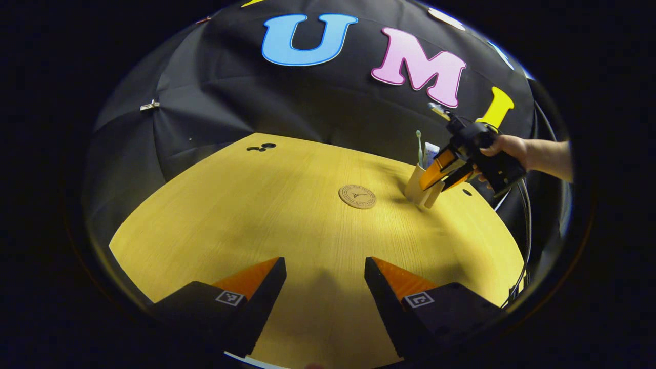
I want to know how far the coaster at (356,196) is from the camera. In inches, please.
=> The depth is 14.3 in.
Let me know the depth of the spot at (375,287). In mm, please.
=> 107 mm from the camera.
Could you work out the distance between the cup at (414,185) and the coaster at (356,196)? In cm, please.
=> roughly 15.5 cm
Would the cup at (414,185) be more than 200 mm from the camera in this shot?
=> Yes.
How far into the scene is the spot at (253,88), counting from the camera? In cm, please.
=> 43.9 cm, roughly.
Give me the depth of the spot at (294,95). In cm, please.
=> 47.7 cm from the camera.
